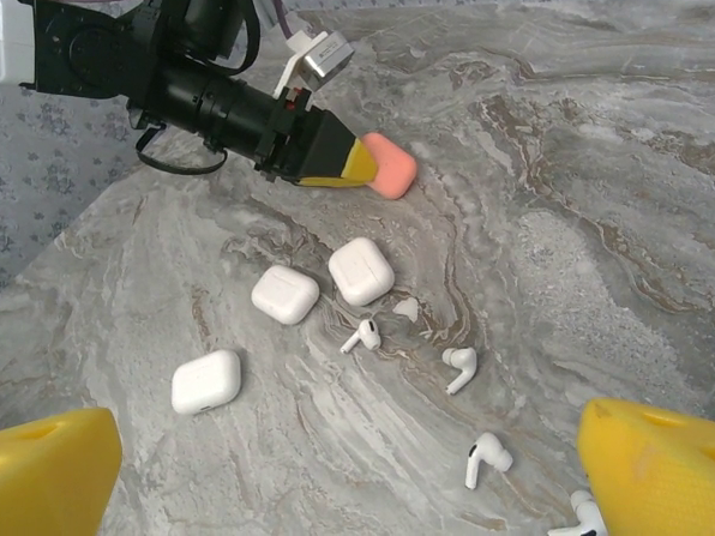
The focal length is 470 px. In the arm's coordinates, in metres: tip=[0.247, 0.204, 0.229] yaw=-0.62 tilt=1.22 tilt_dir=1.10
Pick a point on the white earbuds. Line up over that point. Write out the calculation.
White earbuds: at (463, 365)
Going straight down, the gripper lands: below the picture
Offset right in the picture ≈ 0.002 m
Offset up in the picture ≈ 0.112 m
Picture right, in the arm's axes = (cos(yaw), sin(yaw)) = (cos(-0.62), sin(-0.62)) = (0.814, -0.581)
Picture up, in the arm's axes = (-sin(yaw), cos(yaw)) = (0.581, 0.814)
Move = offset right × picture right + offset up × picture up = 0.002 × (0.814, -0.581) + 0.112 × (0.581, 0.814) = (0.067, 0.090) m
Goal = tip + move = (0.247, 0.204) + (0.067, 0.090) = (0.314, 0.294) m
Distance to move = √(0.067² + 0.090²) = 0.112 m
Already lined up (within 0.02 m)? 0.112 ≥ 0.02, so no
